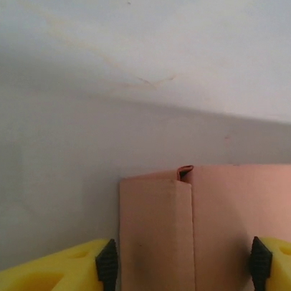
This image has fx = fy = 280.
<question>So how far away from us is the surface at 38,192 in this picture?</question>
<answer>~98 mm</answer>
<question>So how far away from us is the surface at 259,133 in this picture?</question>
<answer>~155 mm</answer>
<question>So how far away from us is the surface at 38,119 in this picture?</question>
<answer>~100 mm</answer>
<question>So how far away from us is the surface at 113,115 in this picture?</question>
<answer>~113 mm</answer>
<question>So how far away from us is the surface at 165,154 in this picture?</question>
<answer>~123 mm</answer>
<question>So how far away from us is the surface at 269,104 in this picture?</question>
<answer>~162 mm</answer>
